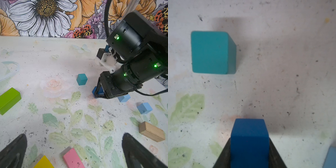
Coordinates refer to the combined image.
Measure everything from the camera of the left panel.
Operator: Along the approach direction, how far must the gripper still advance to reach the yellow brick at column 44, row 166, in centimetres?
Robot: 4.7cm
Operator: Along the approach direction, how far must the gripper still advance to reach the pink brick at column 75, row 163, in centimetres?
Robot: 5.8cm
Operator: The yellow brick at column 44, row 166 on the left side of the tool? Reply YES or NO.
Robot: YES
